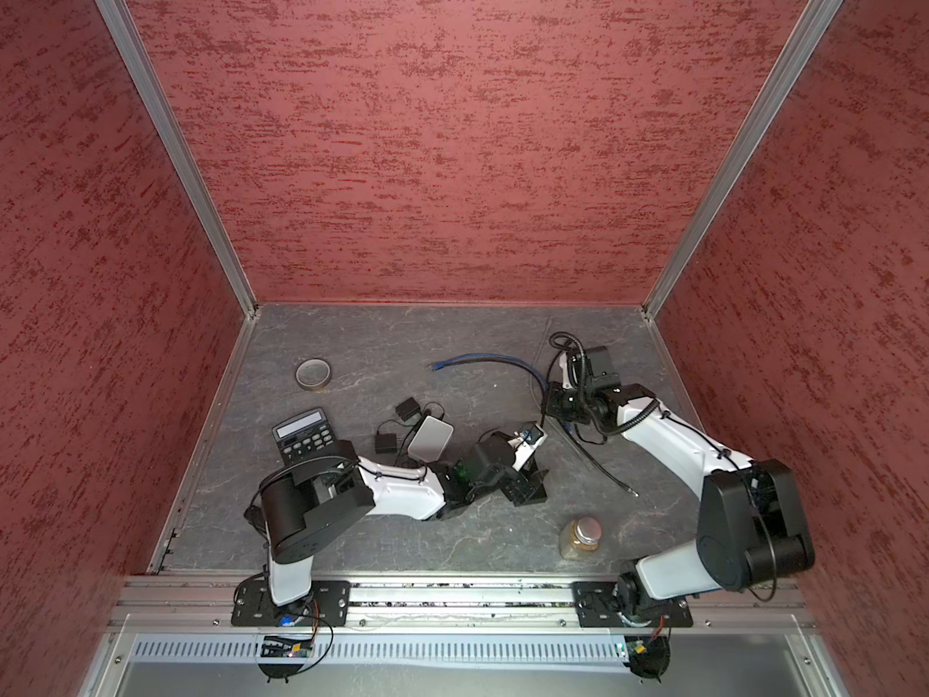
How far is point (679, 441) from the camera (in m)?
0.535
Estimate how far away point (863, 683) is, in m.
0.658
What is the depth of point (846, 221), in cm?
69.2
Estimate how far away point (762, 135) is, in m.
0.868
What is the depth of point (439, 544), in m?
0.824
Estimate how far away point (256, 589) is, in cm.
76.1
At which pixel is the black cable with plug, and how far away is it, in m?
(630, 489), 0.884 m
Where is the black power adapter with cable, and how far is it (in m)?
(385, 443), 0.957 m
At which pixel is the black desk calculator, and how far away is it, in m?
(308, 434), 0.944 m
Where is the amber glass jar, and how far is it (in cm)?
(579, 536), 73.4 cm
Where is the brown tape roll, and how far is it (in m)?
(313, 374), 1.084 m
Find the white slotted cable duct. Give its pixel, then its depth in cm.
(339, 649), 71.2 cm
